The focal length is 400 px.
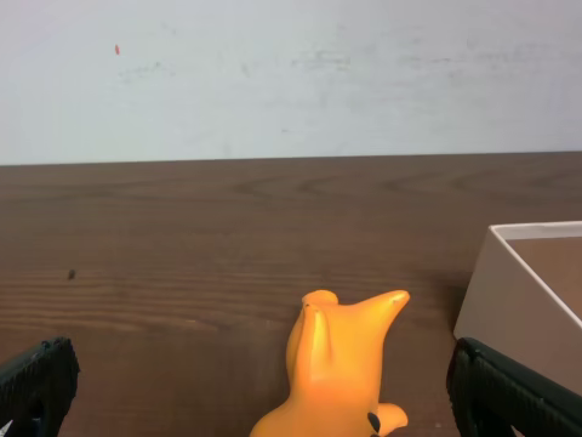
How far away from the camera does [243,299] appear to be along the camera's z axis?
1.140 ft

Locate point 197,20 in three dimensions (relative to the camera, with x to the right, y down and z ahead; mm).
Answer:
(-122, -256, 497)

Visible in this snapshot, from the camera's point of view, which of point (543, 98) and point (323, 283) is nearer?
point (323, 283)

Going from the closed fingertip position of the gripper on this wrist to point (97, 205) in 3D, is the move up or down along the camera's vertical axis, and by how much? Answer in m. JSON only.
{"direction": "up", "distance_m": 0.050}

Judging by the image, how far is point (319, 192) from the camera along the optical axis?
51.5cm

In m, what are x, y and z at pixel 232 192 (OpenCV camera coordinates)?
(-0.078, -0.034, 0.514)

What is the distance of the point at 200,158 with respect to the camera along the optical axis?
599mm

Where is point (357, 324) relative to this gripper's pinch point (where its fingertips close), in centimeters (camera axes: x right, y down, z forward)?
(4.9, 3.1, 15.1)

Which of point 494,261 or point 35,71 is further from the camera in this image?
point 35,71

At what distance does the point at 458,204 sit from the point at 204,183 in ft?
1.068

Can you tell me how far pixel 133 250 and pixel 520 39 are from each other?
55.4 cm

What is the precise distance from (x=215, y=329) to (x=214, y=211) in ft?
0.620

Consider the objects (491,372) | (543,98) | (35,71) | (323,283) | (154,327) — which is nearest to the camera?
(491,372)

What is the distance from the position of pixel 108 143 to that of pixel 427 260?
1.553 ft

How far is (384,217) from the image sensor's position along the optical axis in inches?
18.33

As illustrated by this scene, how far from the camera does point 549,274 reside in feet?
0.950

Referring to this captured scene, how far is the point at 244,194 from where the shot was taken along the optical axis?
511mm

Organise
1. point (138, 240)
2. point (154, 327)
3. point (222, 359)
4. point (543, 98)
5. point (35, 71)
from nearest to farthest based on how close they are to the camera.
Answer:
point (222, 359) < point (154, 327) < point (138, 240) < point (35, 71) < point (543, 98)

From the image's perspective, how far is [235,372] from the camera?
282 millimetres

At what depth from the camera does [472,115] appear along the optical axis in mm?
591

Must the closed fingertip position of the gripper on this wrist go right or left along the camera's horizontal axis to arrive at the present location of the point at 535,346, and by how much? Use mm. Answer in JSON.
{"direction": "right", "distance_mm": 143}

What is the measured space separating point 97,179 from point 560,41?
0.656 m

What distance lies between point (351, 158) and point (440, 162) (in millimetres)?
130

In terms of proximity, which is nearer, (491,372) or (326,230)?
(491,372)

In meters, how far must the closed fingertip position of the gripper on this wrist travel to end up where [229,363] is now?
0.211

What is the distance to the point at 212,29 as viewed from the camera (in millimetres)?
505

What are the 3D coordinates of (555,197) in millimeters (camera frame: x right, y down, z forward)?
(325, -26, 512)
